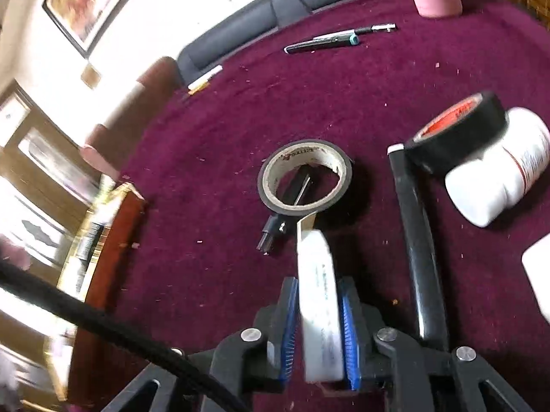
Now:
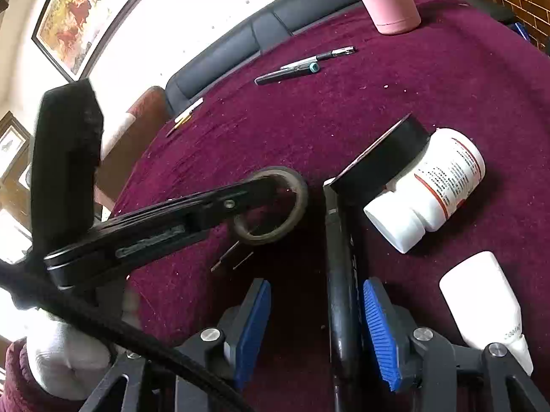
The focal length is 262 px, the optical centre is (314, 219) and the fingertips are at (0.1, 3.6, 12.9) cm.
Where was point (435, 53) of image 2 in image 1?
[481, 40]
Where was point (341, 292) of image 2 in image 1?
[421, 264]
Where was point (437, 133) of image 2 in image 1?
[513, 110]
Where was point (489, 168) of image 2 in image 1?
out of view
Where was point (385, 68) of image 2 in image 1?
[432, 48]
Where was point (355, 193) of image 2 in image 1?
[436, 160]
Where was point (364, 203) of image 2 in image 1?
[443, 172]
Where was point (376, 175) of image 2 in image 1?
[457, 146]
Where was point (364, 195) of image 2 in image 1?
[444, 164]
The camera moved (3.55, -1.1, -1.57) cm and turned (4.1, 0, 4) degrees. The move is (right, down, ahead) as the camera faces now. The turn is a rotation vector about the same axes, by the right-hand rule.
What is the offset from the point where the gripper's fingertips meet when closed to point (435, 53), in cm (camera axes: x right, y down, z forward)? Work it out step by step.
Match in image 1: (481, 40)
Lens distortion: too large to triangulate
Depth by eye: about 20.6 cm
Right of the camera: about 12.3 cm
Down from the camera: about -17.0 cm
From the fingertips = (right, down, depth) - fingertips = (12.3, -17.0, 20.6) - (0.1, 3.6, 12.9) = (12.2, -20.6, 7.7) cm
Between the fingers? no
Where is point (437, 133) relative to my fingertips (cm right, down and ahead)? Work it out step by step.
Match in image 1: (513, 110)
Lens distortion: too large to triangulate
Depth by eye: about 11.1 cm
Right of the camera: about 5.9 cm
Down from the camera: about -4.1 cm
From the fingertips = (right, down, depth) - fingertips = (5.9, -4.1, 11.1) - (0.1, 3.6, 12.9) = (5.8, -7.7, -1.8) cm
Between the fingers? no
